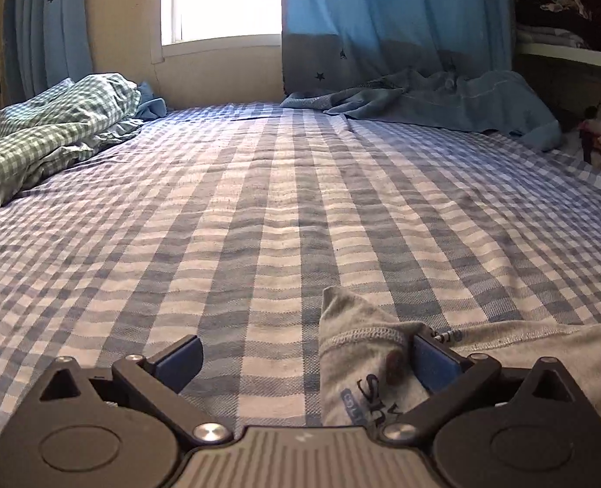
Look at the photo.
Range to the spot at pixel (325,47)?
Maybe 1066 millimetres.
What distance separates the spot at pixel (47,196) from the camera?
Estimated at 411 millimetres.
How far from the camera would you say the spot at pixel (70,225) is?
That's 316 millimetres.
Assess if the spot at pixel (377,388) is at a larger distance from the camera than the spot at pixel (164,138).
nope
